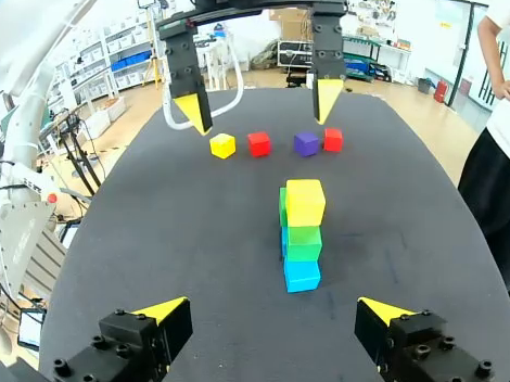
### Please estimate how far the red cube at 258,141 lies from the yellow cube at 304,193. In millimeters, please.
Looks like 202 mm.

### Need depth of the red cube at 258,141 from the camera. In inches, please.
Around 14.1 in.

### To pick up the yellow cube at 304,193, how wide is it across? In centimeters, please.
About 3.2 cm, judging by the image.

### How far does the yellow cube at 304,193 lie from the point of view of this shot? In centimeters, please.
It's roughly 19.5 cm from the lens.

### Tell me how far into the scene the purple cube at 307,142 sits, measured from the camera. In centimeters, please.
Close to 35.6 cm.

